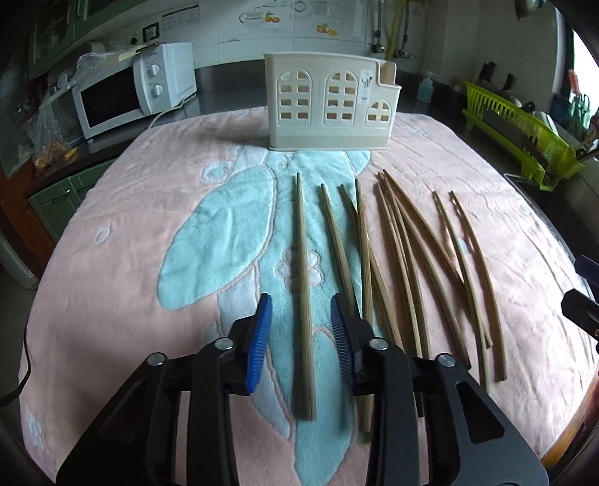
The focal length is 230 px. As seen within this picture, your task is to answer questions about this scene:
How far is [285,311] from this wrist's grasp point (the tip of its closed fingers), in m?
0.033

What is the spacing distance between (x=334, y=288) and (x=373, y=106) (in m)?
0.264

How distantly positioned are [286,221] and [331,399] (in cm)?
15.6

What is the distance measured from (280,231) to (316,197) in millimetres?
61

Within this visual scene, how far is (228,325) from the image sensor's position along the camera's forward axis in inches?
5.82

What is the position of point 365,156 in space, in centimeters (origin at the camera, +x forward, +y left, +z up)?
(31.3, -9.3, 12.4)

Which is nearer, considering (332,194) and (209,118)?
(332,194)

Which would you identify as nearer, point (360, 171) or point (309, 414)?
point (309, 414)

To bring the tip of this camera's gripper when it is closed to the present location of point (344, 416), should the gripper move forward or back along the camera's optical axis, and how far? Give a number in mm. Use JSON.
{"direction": "back", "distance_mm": 21}

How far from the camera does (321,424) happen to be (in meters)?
0.106

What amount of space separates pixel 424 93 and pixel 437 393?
1163 mm

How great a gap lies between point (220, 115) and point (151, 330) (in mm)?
487

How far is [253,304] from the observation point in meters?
0.161

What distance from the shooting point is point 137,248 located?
0.188 meters

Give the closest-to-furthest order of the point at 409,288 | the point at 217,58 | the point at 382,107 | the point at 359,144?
the point at 409,288
the point at 382,107
the point at 359,144
the point at 217,58

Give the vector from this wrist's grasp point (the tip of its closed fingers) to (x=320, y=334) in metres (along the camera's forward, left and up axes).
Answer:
(0.017, -0.013, -0.028)

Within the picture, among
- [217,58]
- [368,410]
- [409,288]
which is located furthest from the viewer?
[217,58]

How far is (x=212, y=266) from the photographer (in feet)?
0.590

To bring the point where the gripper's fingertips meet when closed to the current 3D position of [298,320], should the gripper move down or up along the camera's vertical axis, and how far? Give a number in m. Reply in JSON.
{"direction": "down", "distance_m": 0.020}

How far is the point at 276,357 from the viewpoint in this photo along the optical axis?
0.444ft

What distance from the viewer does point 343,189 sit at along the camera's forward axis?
0.249 meters

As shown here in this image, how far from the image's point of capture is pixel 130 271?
0.169m

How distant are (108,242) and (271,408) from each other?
0.235 metres

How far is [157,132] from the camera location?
416 millimetres

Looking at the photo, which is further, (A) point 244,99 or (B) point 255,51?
(B) point 255,51

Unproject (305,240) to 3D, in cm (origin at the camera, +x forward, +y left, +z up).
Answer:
(20.0, -0.3, 0.1)

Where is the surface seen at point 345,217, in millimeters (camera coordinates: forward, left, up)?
(223, -43, 24)
